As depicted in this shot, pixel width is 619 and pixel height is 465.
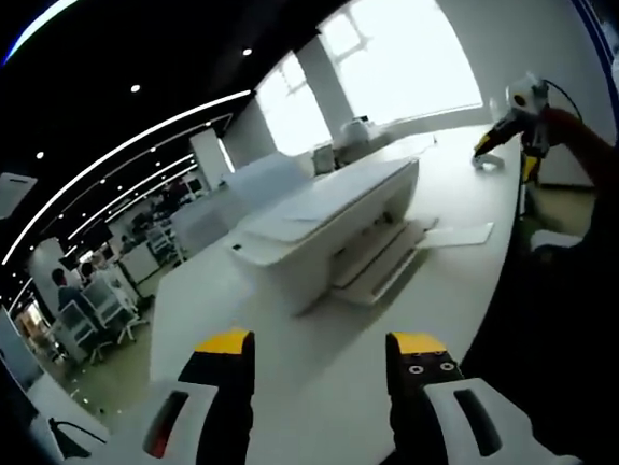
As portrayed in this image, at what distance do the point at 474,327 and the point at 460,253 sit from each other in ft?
0.54

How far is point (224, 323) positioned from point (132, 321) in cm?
292.5

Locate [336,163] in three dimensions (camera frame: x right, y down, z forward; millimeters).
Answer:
(358, -928, 2937)

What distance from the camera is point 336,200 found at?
1.247 ft

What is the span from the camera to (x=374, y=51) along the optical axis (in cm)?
206.0

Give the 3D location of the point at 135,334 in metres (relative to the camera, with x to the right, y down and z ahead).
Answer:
(-2.387, 1.390, 2.185)

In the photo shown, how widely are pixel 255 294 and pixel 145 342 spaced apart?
8.462ft

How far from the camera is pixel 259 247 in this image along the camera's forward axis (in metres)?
0.34

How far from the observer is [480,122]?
1.66 meters

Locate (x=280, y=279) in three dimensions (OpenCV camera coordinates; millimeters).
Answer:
(-38, 61, 292)

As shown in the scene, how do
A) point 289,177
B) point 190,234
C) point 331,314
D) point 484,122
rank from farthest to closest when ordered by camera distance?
point 484,122, point 190,234, point 289,177, point 331,314

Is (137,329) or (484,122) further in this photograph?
(137,329)

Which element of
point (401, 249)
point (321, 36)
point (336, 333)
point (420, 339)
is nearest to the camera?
point (420, 339)

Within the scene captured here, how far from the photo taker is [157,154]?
4.79m

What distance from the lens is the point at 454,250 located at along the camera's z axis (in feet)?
1.17

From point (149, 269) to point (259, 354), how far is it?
18.915 ft

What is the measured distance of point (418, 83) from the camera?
1.96 m

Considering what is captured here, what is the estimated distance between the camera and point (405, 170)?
42.1 cm

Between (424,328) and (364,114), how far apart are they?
309.7 cm

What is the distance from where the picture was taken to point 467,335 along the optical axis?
0.21 m

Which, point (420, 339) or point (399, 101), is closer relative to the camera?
point (420, 339)

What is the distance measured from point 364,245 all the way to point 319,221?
7.09 inches

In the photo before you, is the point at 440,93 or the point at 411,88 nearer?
the point at 440,93
